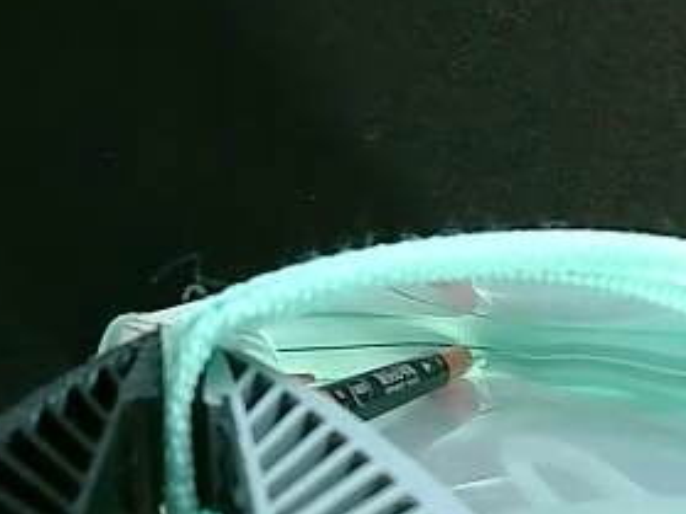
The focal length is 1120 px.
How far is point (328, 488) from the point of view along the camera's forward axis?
11.1 centimetres

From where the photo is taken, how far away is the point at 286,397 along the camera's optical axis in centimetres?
12.7

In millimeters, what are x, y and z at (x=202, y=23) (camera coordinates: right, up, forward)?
(-32, 54, 255)

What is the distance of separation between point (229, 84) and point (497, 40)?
0.224 feet

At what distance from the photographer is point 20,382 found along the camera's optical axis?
24.7cm

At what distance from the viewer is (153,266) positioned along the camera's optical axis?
25.4cm

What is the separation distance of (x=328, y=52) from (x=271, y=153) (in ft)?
0.091

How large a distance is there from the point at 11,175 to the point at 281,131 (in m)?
0.063

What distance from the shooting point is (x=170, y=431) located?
0.453ft

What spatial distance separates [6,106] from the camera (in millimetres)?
243

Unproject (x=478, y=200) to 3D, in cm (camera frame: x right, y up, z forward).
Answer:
(3.3, 1.4, 27.7)

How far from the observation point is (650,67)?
0.946 feet

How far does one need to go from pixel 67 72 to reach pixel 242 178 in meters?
0.047

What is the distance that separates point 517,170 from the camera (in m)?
0.279
